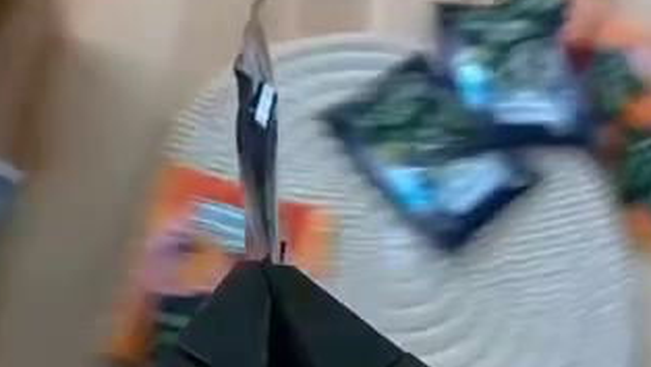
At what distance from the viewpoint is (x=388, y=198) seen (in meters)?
0.27

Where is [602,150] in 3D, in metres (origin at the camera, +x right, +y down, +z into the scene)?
(0.118, -0.014, 0.314)

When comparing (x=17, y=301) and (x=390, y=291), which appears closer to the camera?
(x=17, y=301)

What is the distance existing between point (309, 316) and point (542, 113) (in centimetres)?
24.6

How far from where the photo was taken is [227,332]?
0.08 meters

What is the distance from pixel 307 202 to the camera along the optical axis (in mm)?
264

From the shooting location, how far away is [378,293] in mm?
257

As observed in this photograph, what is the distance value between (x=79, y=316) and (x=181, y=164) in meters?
0.07

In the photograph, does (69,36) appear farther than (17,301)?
Yes

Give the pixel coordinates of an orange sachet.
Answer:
[212, 249]

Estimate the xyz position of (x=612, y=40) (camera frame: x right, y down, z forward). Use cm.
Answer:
(13.5, -6.8, 34.6)

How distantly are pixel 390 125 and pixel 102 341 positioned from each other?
0.14 meters

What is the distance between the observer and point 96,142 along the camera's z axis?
25.8 centimetres

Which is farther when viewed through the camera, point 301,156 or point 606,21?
point 606,21

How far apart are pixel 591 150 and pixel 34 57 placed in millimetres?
236

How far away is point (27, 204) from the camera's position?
0.784ft

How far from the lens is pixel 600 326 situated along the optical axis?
11.00 inches

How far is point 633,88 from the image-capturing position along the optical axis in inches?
13.07

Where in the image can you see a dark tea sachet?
[258, 139]
